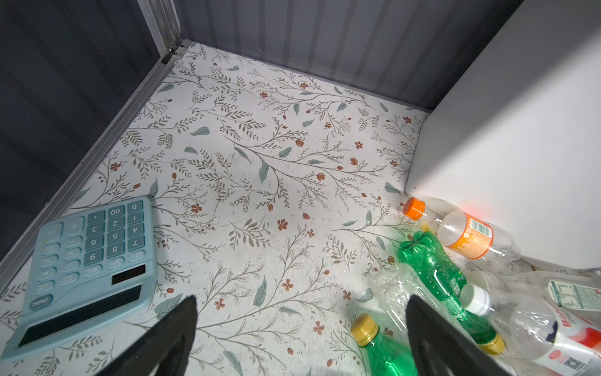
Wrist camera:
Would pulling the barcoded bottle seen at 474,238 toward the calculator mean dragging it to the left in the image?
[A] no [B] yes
B

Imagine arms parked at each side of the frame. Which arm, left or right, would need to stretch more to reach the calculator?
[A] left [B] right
B

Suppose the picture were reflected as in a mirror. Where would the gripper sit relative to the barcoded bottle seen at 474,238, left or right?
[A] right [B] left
A

